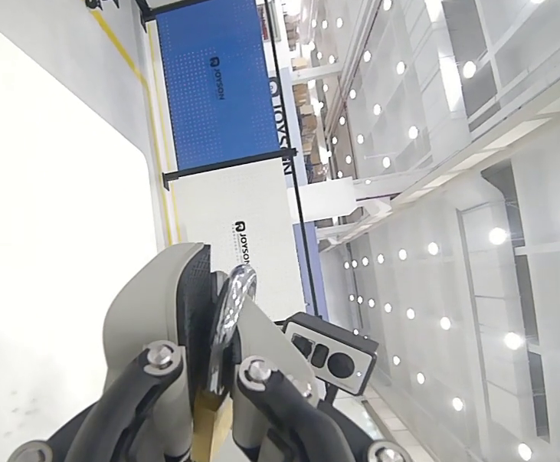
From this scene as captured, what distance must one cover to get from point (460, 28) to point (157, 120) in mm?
5319

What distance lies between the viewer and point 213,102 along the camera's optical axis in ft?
11.18

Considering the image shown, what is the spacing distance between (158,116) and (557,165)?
514.2cm

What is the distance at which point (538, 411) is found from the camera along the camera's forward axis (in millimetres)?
5514

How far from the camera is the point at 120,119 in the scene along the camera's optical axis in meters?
2.47

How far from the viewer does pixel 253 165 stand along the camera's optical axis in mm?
3389

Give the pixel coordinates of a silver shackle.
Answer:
(234,307)

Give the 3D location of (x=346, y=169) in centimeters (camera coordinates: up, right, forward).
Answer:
(129.0, 139.9, 840.5)

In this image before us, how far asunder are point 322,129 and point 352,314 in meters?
4.20

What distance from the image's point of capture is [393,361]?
8.43m

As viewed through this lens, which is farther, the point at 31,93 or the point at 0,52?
the point at 31,93

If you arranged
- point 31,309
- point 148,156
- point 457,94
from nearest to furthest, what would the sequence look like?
point 31,309, point 148,156, point 457,94

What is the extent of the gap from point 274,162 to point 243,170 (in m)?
0.28

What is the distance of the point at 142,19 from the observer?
3.35 meters

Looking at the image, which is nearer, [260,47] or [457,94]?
[260,47]

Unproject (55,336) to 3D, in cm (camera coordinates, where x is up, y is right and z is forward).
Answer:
(-10.0, -21.6, 31.4)

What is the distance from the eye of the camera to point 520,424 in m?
5.65

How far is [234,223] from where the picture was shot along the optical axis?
3352 millimetres
